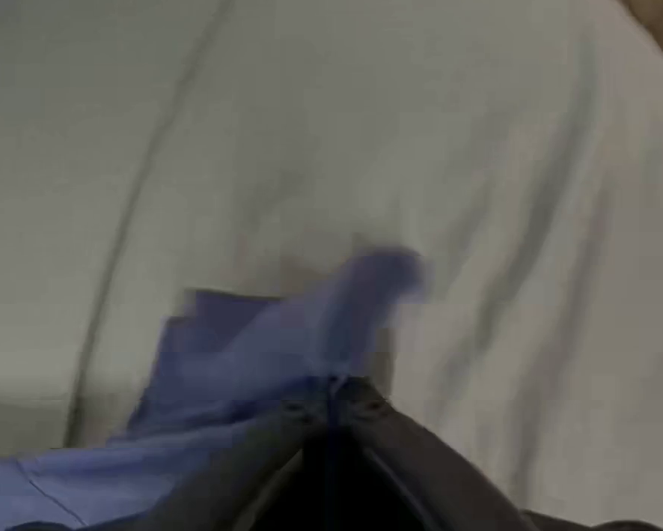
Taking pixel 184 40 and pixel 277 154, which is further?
pixel 184 40

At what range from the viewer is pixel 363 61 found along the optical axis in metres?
0.262

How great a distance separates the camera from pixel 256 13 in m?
0.307

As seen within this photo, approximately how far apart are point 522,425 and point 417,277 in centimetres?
8.5

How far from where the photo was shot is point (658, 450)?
0.493 feet

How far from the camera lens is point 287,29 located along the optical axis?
0.952ft

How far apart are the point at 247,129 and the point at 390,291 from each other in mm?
142

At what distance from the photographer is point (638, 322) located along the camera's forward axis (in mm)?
174

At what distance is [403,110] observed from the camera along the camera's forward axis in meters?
0.242

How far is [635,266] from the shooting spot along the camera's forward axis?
0.599 feet

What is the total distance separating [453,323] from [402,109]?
131mm

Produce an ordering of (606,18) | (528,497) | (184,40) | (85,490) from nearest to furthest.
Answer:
(528,497) < (85,490) < (606,18) < (184,40)

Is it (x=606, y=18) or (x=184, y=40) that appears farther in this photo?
(x=184, y=40)

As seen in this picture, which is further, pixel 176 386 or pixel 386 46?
pixel 386 46

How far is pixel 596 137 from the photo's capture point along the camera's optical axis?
21.1 cm

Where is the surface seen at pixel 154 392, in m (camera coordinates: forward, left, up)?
(0.209, 0.093, -0.070)

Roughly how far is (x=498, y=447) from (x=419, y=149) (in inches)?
6.30

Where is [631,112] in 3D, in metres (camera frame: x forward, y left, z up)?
(0.213, -0.192, 0.090)

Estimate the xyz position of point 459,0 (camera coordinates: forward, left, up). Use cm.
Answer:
(27.3, -10.1, 20.0)

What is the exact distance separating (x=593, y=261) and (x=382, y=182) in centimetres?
12.0

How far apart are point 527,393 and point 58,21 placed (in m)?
0.601

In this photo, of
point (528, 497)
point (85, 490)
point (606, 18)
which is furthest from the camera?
point (606, 18)

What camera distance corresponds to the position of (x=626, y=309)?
0.580 feet
